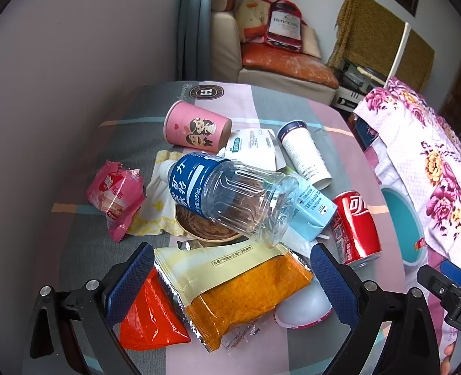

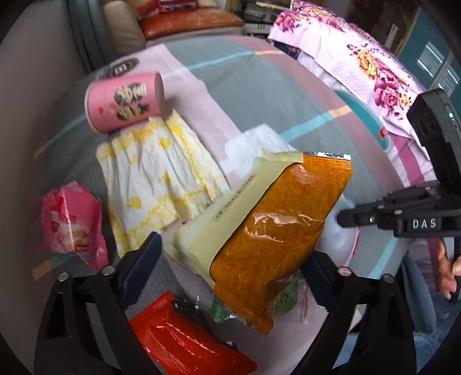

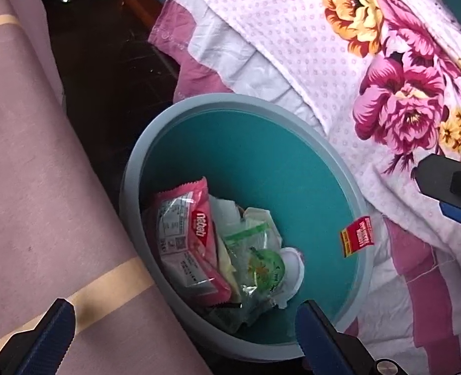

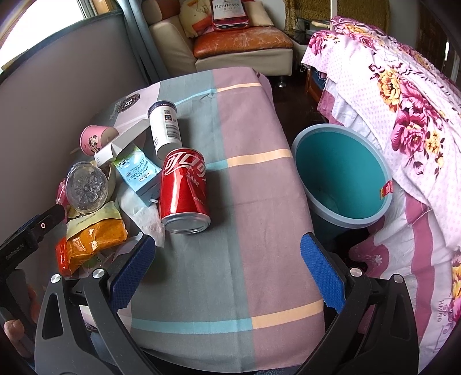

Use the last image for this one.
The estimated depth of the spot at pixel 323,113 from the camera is 63 cm.
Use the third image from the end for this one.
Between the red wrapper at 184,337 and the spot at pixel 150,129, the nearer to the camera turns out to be the red wrapper at 184,337.
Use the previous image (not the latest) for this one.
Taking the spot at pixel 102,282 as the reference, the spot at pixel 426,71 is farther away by 15 cm.
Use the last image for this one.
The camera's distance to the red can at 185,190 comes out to 18 cm.
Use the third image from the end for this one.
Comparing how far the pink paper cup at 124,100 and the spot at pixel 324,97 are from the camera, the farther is the spot at pixel 324,97.
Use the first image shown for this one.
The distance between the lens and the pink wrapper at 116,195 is 19 cm.
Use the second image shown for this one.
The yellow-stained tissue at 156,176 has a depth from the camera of 17 cm.
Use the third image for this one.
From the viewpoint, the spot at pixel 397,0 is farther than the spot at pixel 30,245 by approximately 19 cm.
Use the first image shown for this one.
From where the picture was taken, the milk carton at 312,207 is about 21 cm away.
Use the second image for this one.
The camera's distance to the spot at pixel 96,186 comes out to 16 cm.
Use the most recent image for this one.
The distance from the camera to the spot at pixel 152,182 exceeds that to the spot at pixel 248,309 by 6 cm.
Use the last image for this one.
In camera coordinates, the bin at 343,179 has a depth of 42 cm.
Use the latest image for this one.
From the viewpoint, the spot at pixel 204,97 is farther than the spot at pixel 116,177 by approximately 8 cm.
